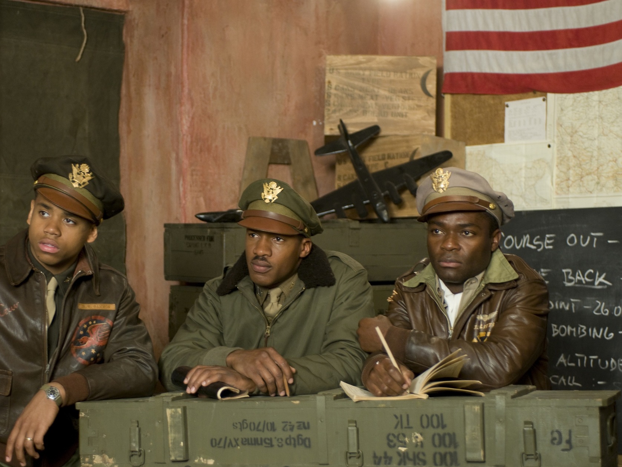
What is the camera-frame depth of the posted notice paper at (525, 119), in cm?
515.2
